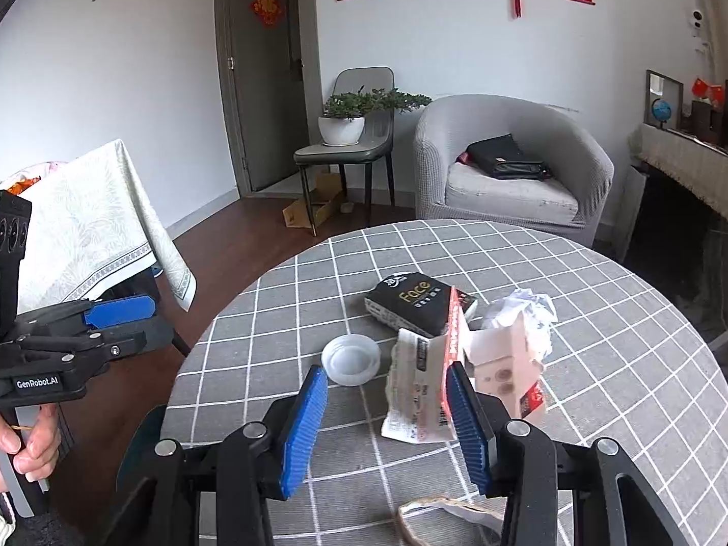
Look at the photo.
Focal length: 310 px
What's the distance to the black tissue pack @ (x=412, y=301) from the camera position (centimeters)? 23.1 cm
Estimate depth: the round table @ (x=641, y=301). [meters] 0.248 m
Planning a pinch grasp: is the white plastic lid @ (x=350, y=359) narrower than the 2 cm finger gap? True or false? false
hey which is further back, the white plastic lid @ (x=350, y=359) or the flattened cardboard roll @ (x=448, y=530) the white plastic lid
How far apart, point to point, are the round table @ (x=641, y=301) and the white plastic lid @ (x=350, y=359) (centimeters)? 29.9 cm
